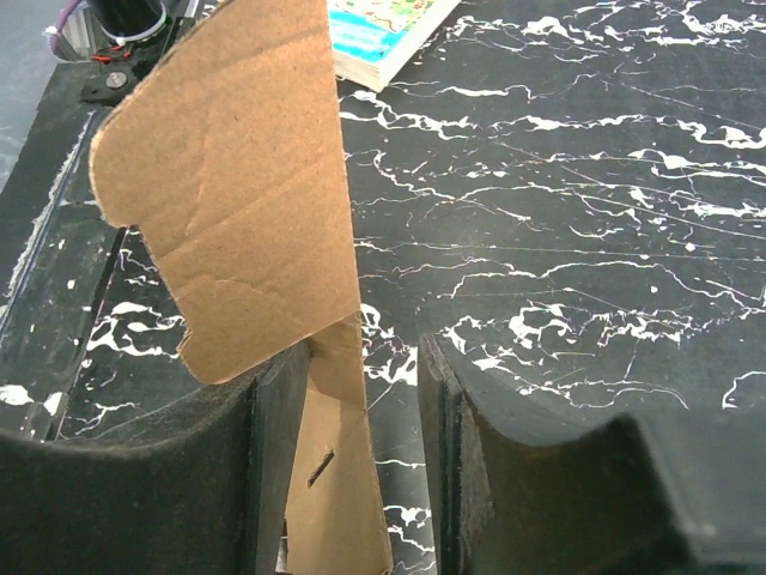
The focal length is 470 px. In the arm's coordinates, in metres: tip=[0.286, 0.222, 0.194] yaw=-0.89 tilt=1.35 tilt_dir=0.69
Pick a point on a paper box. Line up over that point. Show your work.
Paper box: at (219, 158)
Where the gripper would land: (379, 441)
Error right in the picture ≈ -0.017 m
Error up in the picture ≈ 0.003 m
Picture right, in the arm's axes = (cos(yaw), sin(yaw)) = (cos(-0.89), sin(-0.89)) = (0.629, -0.777)
Picture up, in the arm's axes = (-sin(yaw), cos(yaw)) = (0.777, 0.629)
Move = error right × picture right + error up × picture up = -0.017 × (0.629, -0.777) + 0.003 × (0.777, 0.629) = (-0.008, 0.015) m
Target = tip + move = (0.286, 0.222) + (-0.008, 0.015) = (0.278, 0.237) m
Distance to move = √((-0.008)² + 0.015²) = 0.017 m
Lined up already (within 0.02 m)? 0.017 < 0.02, so yes
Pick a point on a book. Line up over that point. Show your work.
Book: at (376, 35)
Where the gripper would land: (379, 441)
Error right in the picture ≈ 0.002 m
Error up in the picture ≈ 0.347 m
Picture right, in the arm's axes = (cos(yaw), sin(yaw)) = (cos(-0.89), sin(-0.89)) = (0.629, -0.777)
Picture up, in the arm's axes = (-sin(yaw), cos(yaw)) = (0.777, 0.629)
Move = error right × picture right + error up × picture up = 0.002 × (0.629, -0.777) + 0.347 × (0.777, 0.629) = (0.271, 0.217) m
Target = tip + move = (0.286, 0.222) + (0.271, 0.217) = (0.557, 0.439) m
Distance to move = √(0.271² + 0.217²) = 0.347 m
Lined up already (within 0.02 m)? 0.347 ≥ 0.02, so no
